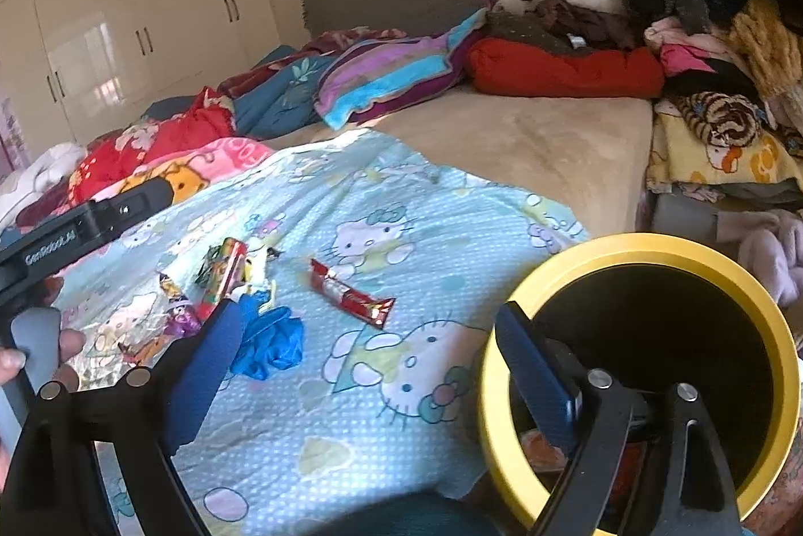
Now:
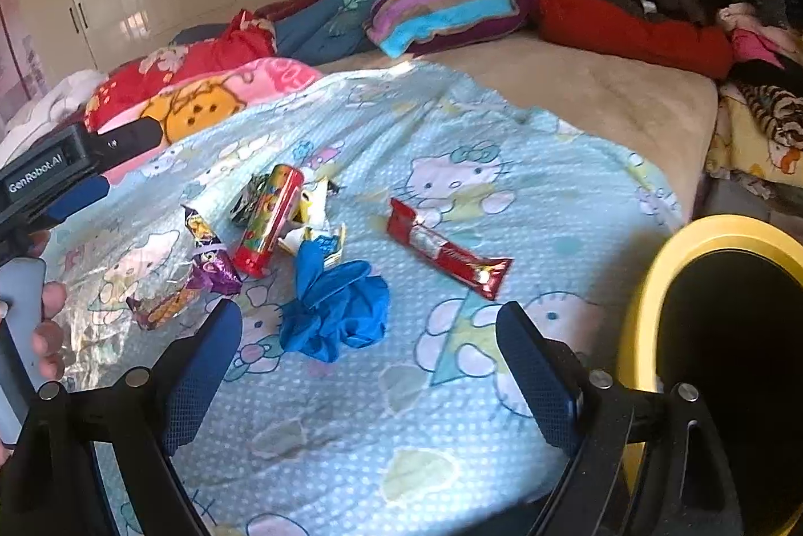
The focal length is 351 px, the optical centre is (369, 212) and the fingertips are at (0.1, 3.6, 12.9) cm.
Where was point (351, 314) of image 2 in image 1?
[274, 344]
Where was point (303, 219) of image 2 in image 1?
[246, 279]
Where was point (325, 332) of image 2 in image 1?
[257, 358]
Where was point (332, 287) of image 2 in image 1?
[262, 326]
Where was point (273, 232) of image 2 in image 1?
[225, 289]
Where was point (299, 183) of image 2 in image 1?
[243, 251]
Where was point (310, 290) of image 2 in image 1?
[248, 329]
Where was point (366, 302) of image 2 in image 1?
[285, 335]
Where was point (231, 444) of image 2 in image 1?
[195, 441]
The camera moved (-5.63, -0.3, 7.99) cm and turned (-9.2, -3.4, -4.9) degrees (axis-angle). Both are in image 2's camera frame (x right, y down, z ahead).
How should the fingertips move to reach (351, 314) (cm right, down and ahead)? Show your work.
Same point in image 1: (274, 344)
Lens distortion: too large to triangulate
Estimated depth ≈ 19.5 cm
Right of the camera ≈ -1.0 cm
Down from the camera ≈ 5.9 cm
Offset = (right, down, depth) - fingertips = (-1.0, 5.9, 19.5) - (0.1, 3.6, 12.9) = (-1.1, 2.3, 6.6) cm
Between the fingers? no
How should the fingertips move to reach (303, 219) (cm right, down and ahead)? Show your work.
Same point in image 1: (246, 279)
Lens distortion: too large to triangulate
Estimated depth ≈ 27.2 cm
Right of the camera = (x - centre x) · depth / focal length = (303 - 369) · 27.2 / 351 = -5.1 cm
Down from the camera = (y - centre y) · depth / focal length = (219 - 212) · 27.2 / 351 = 0.5 cm
Offset = (right, down, depth) - fingertips = (-5.1, 0.5, 27.2) - (0.1, 3.6, 12.9) = (-5.2, -3.1, 14.3) cm
Between the fingers? no
